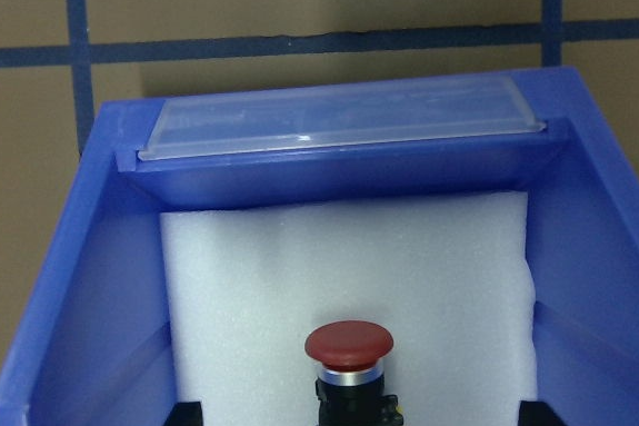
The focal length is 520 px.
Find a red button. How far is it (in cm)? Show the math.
Location: (348, 346)
Opposite edges: (305, 345), (392, 345)
Apparent size = 392 - 305 = 87 px
Real size ≈ 3.7 cm
Depth = focal length × real size / apparent size = 520 × 3.7 / 87 = 22.1 cm
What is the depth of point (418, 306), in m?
0.236
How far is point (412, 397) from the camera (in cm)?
24.1
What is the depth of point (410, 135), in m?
0.197
